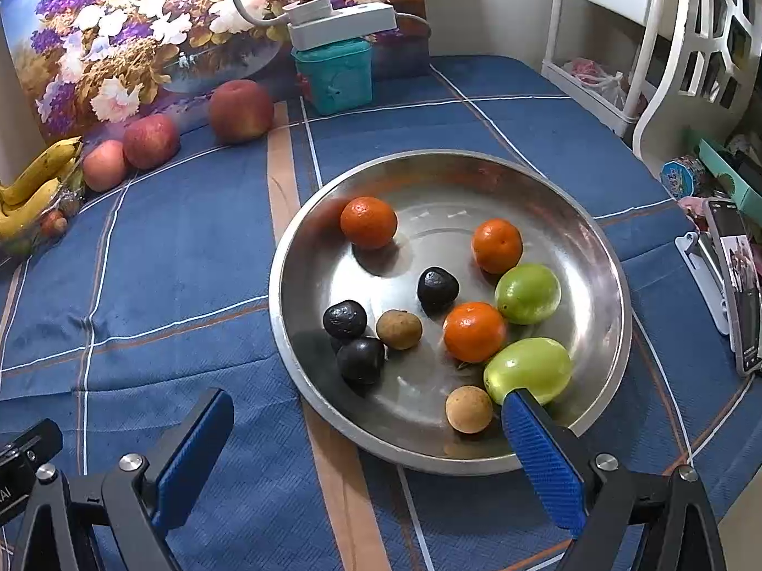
**Question:** To remove the flower painting from the shot by discarding one half, right or left, which half goes?
[a] left
[b] right
**Answer:** a

**Question:** If a sideways scanning beam hits the small tan fruit at x=399, y=330 after the flower painting, is it travelling toward the right or left?
[a] right
[b] left
**Answer:** a

**Question:** Centered and lined up on top of the small tan fruit at x=399, y=330, would the teal box at x=334, y=71 extend past both ends of it?
[a] yes
[b] no
**Answer:** a

**Question:** If the image is read out row by row starting from the top, is the small tan fruit at x=399, y=330 reached before the flower painting?
[a] no
[b] yes
**Answer:** a

